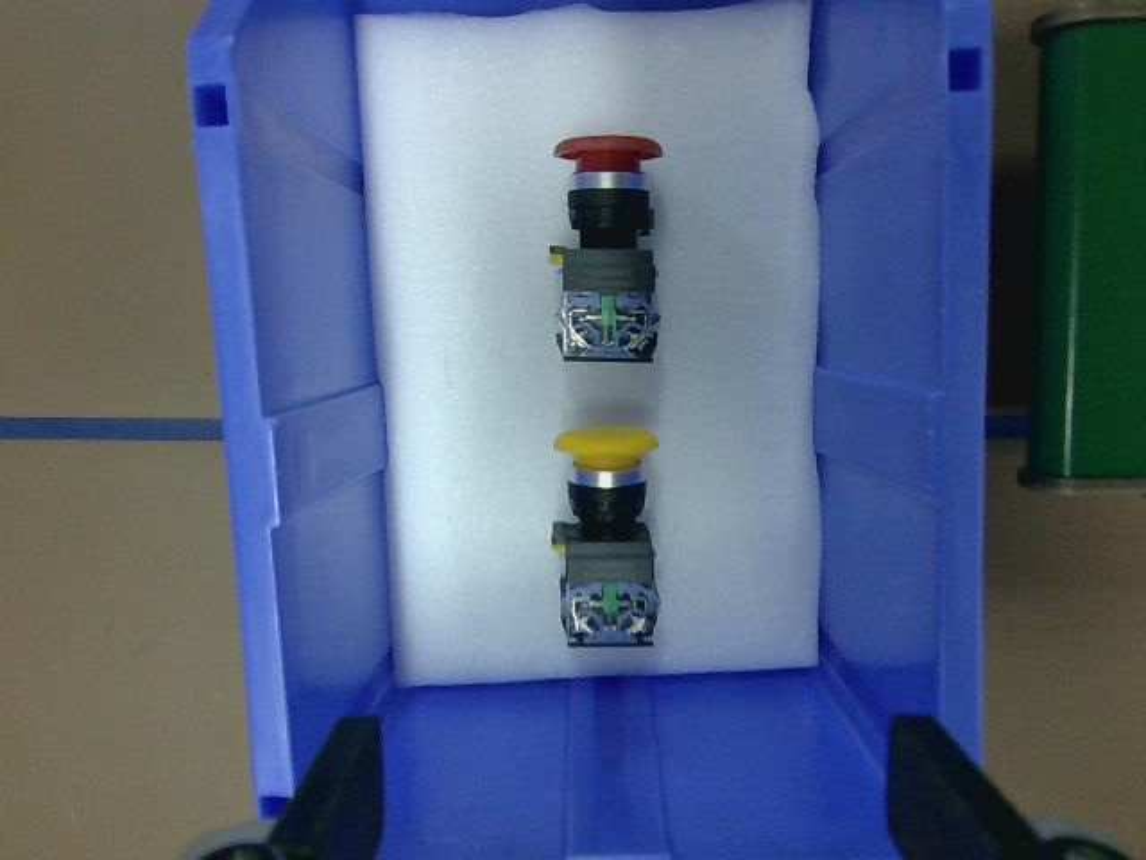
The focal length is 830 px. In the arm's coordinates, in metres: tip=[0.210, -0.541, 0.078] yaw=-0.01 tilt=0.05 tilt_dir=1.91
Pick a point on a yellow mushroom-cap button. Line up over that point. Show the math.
Yellow mushroom-cap button: pixel (602, 448)
Spot straight below the gripper: (624, 585)
Offset right in the image ≈ -0.006 m
Offset up in the image ≈ 0.045 m
Image right, in the arm's axes = (cos(yaw), sin(yaw)) = (cos(-0.01), sin(-0.01)) = (1.000, -0.010)
Image up, in the arm's axes = (-sin(yaw), cos(yaw)) = (0.010, 1.000)
Move = offset right * image right + offset up * image up = -0.006 * (1.000, -0.010) + 0.045 * (0.010, 1.000) = (-0.006, 0.045) m
Goal = tip + move = (0.210, -0.541) + (-0.006, 0.045) = (0.204, -0.496) m
Length of the move = sqrt((-0.006)^2 + 0.045^2) = 0.045 m
Lined up to begin with (within 0.02 m)? 0.045 >= 0.02, so no
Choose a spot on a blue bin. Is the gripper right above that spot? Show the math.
Blue bin: pixel (758, 762)
Spot straight below the gripper: (624, 585)
Offset right in the image ≈ 0.042 m
Offset up in the image ≈ -0.057 m
Image right, in the arm's axes = (cos(yaw), sin(yaw)) = (cos(-0.01), sin(-0.01)) = (1.000, -0.010)
Image up, in the arm's axes = (-sin(yaw), cos(yaw)) = (0.010, 1.000)
Move = offset right * image right + offset up * image up = 0.042 * (1.000, -0.010) + (-0.057) * (0.010, 1.000) = (0.041, -0.057) m
Goal = tip + move = (0.210, -0.541) + (0.041, -0.057) = (0.251, -0.598) m
Length of the move = sqrt(0.041^2 + (-0.057)^2) = 0.070 m
Lined up (within 0.02 m)? 0.070 >= 0.02, so no
